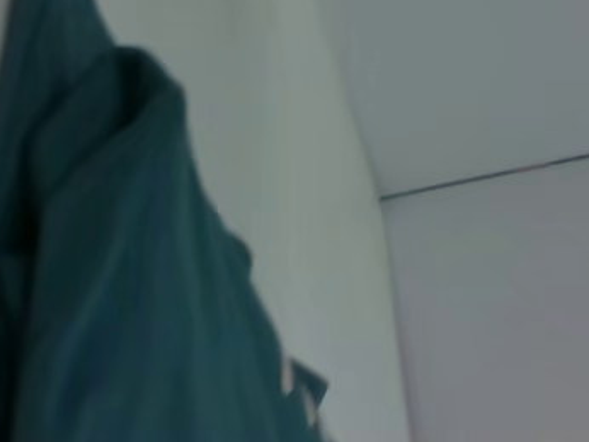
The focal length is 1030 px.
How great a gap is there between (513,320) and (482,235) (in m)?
0.122

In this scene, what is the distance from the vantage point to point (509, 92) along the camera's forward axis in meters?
1.168

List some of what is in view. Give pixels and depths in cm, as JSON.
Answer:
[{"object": "shirt", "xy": [101, 354], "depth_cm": 23.0}]

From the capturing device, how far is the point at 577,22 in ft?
3.605

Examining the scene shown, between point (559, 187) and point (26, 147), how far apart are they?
40.25 inches

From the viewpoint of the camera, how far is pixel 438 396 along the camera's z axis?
109.7 cm

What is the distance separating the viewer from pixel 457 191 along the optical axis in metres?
1.258

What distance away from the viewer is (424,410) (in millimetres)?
1091

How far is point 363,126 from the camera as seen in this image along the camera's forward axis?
3.906 feet

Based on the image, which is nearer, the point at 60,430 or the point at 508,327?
the point at 60,430

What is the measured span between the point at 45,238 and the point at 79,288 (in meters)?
0.017

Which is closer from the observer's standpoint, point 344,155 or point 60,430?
point 60,430

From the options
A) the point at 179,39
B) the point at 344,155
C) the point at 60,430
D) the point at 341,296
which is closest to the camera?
the point at 60,430

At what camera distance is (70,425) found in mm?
212

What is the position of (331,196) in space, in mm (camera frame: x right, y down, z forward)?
(31, -21, 872)

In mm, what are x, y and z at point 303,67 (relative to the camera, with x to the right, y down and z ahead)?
(8, -130, 870)

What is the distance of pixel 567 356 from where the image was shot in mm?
1081

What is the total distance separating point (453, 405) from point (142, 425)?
0.881 meters
